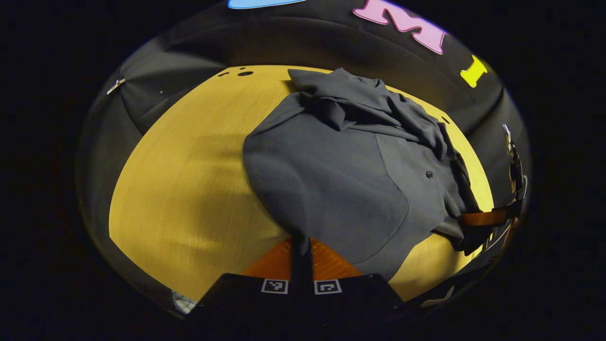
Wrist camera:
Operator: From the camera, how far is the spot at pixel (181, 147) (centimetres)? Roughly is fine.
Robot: I'd say 19 centimeters.
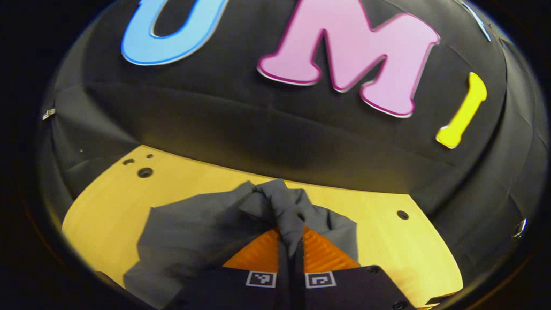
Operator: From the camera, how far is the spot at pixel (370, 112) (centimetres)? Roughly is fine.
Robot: I'd say 32 centimeters.
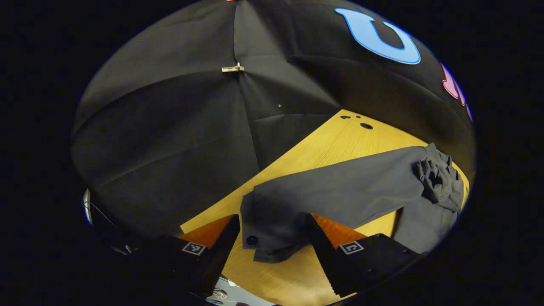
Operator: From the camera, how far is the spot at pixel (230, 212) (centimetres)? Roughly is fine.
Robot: I'd say 18 centimeters.
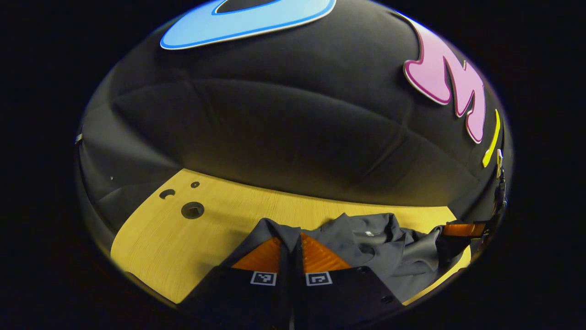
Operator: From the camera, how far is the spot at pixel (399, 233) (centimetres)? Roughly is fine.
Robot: I'd say 25 centimeters.
